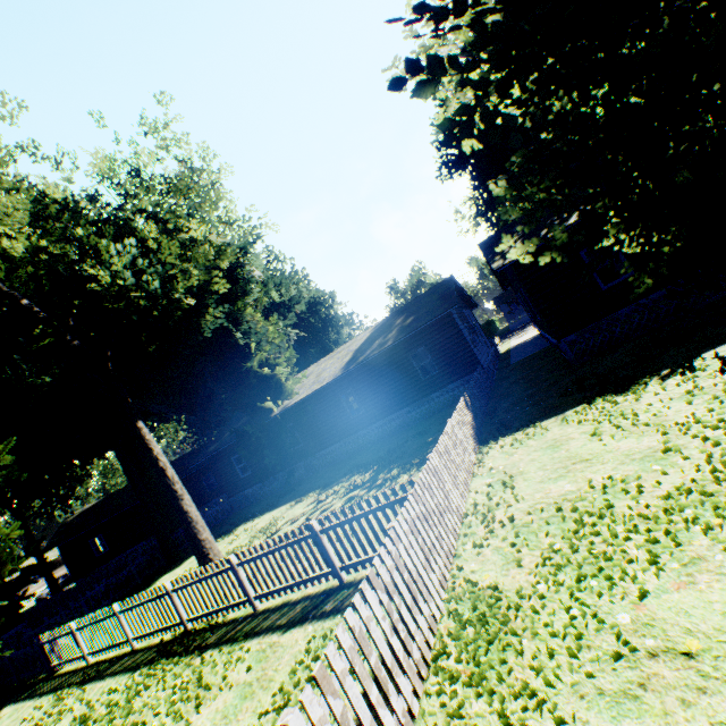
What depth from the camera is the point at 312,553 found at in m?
7.36

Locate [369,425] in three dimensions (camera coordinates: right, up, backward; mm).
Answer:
(367, -3707, -21375)

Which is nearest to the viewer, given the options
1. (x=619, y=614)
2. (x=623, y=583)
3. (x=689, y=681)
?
(x=689, y=681)

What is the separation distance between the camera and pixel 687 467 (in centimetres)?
489

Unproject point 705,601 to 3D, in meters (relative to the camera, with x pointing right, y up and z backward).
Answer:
(2.97, -2.08, -3.16)

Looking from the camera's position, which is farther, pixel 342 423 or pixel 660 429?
pixel 342 423

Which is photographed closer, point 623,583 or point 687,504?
point 623,583

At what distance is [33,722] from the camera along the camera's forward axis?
29.2ft

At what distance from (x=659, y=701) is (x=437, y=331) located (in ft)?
56.1

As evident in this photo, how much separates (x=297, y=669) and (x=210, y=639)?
390 cm

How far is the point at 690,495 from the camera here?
441 cm

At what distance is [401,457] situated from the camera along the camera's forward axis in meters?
14.4

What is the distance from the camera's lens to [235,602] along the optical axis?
27.3 ft

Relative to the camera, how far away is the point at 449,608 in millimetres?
4793

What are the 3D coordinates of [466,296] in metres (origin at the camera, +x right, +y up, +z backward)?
(7.56, 4.84, -26.45)

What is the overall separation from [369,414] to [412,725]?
58.7 feet

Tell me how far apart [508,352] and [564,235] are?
28343 millimetres

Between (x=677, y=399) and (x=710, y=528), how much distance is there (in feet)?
13.0

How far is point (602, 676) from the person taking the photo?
3029 millimetres

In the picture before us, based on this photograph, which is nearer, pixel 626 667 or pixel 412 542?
pixel 626 667

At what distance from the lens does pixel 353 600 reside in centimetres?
356

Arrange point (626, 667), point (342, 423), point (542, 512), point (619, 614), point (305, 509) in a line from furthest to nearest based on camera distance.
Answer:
point (342, 423)
point (305, 509)
point (542, 512)
point (619, 614)
point (626, 667)

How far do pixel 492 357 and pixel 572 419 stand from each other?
17.3 meters
